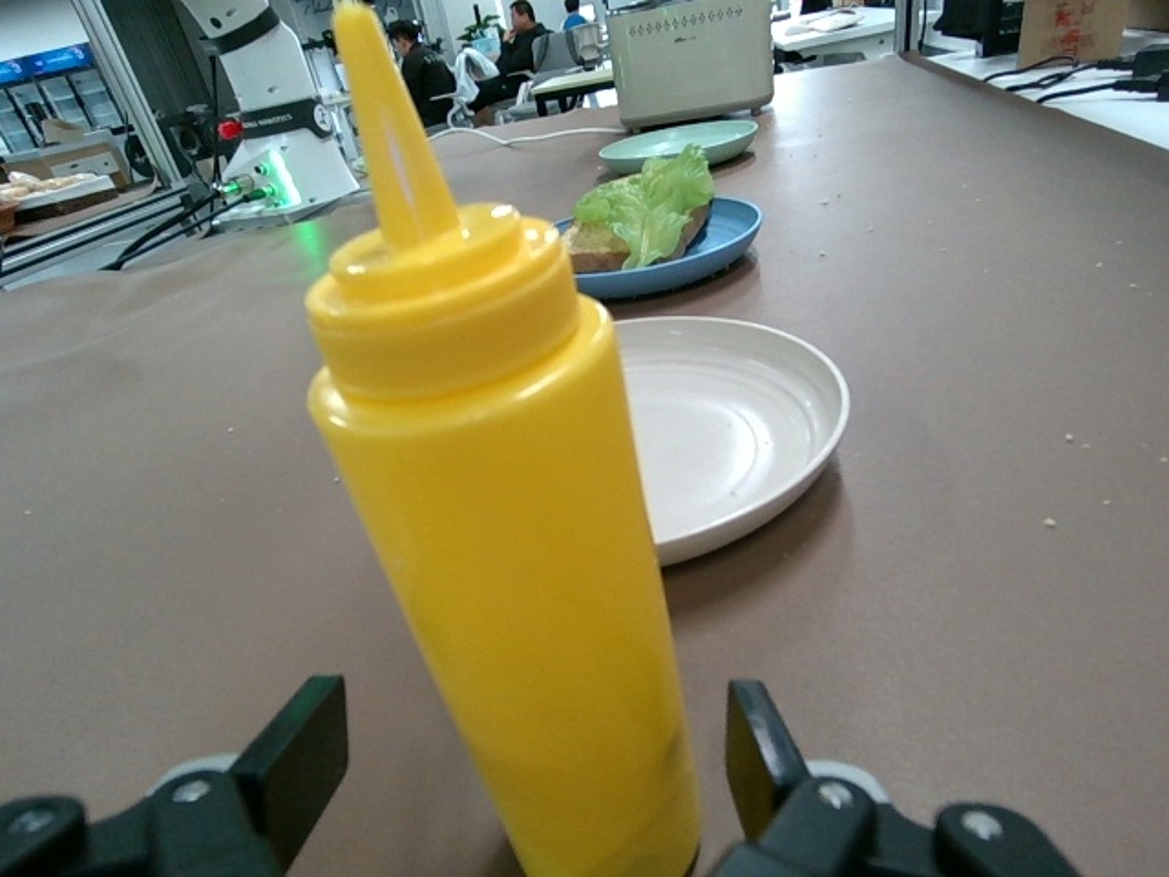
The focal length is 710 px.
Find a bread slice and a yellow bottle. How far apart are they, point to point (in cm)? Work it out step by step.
Bread slice: pixel (594, 247), depth ≈ 54.4 cm
Yellow bottle: pixel (468, 406), depth ≈ 9.1 cm
Gap across the image ≈ 14.6 cm
Depth gap = 54.4 - 9.1 = 45.3 cm
Total distance = √(gap across the image² + depth gap²) = √(14.6² + 45.3²) = 47.6 cm
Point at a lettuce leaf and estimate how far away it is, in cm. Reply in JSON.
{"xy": [647, 209], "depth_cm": 54.3}
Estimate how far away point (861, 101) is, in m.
1.025
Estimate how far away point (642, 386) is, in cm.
36.8
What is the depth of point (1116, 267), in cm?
40.5
